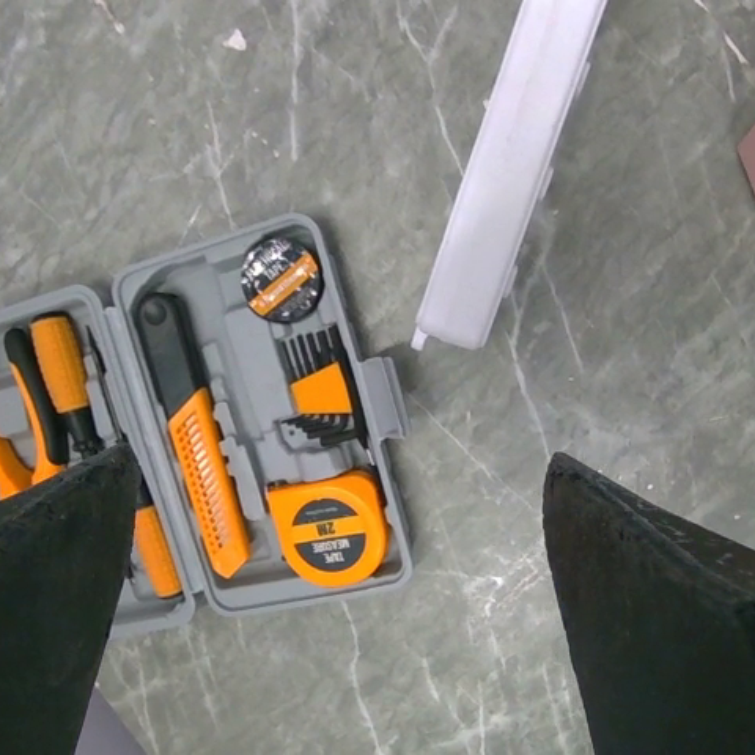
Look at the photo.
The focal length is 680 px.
If the long white power strip were pushed directly toward the centre of the photo, which way would it move in the image, left or right? -> left
Which side edge of the frame is the long white power strip farthest from: right or left? -> left
